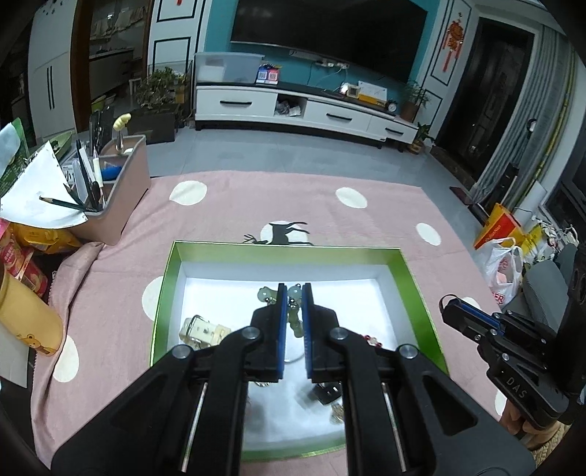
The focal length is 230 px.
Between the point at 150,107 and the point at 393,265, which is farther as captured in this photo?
the point at 150,107

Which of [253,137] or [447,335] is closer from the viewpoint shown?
[447,335]

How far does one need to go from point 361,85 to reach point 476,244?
167.7 centimetres

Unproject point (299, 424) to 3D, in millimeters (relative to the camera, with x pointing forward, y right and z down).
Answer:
(168, 7, 197)

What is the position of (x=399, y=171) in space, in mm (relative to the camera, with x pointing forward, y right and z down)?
(1752, 927, -531)

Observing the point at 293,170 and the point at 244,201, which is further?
the point at 293,170

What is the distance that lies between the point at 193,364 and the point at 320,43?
6.783ft

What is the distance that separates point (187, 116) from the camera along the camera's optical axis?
1501mm

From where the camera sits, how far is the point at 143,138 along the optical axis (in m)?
0.296

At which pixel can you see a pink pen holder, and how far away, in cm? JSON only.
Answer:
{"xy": [117, 190], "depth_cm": 25.1}

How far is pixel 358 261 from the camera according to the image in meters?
0.277

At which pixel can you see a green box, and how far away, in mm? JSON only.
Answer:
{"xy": [286, 250], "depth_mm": 242}

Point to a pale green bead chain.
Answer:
[264,293]

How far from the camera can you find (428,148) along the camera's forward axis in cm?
238.0

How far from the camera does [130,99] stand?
2.067m

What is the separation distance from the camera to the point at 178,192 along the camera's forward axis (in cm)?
36.5

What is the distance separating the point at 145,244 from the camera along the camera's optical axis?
280mm

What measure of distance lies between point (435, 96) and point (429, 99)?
10.6 centimetres

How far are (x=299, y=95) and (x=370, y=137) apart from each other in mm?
786

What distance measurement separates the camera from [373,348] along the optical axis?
69 millimetres
